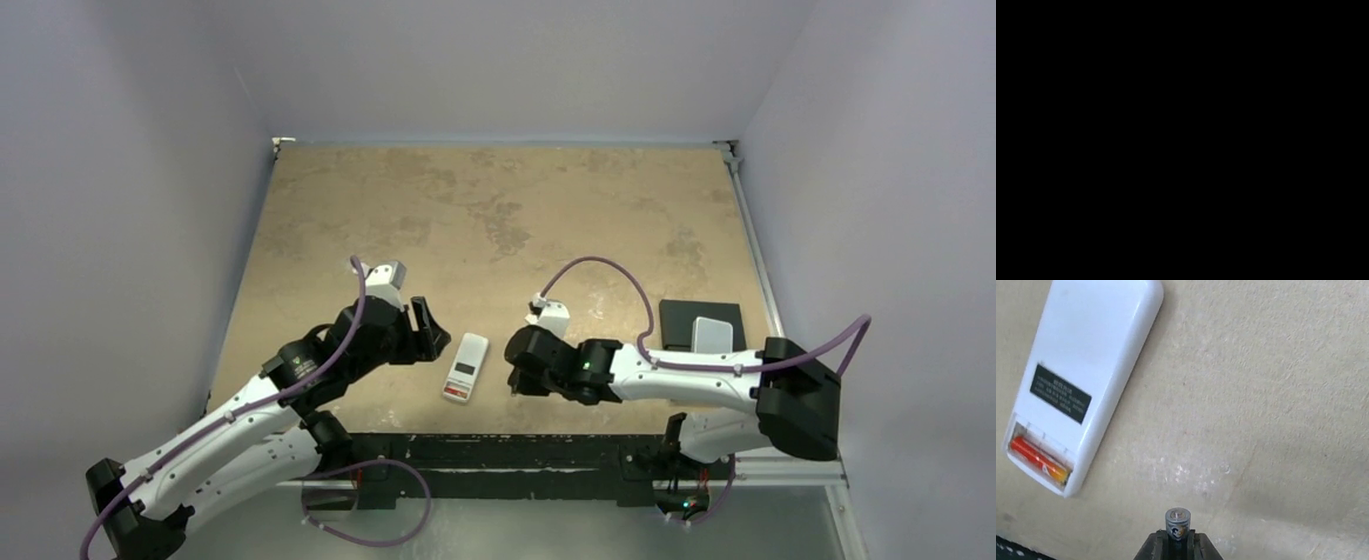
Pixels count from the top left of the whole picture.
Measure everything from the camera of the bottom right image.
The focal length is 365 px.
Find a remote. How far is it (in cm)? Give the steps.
Location: (1083, 379)
Endpoints: (1031, 351), (1122, 391)
Span in pixels = sqrt((1122 - 1031)^2 + (391 - 351)^2) = 99 px
Physical span: about 5.4 cm
Distance from the camera = focal length * physical span / span in pixels = 365 * 5.4 / 99 = 19.9 cm
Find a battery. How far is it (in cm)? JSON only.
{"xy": [1177, 518], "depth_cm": 14.0}
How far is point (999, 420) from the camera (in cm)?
23.5
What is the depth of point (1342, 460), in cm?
17.1
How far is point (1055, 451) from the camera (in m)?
0.206
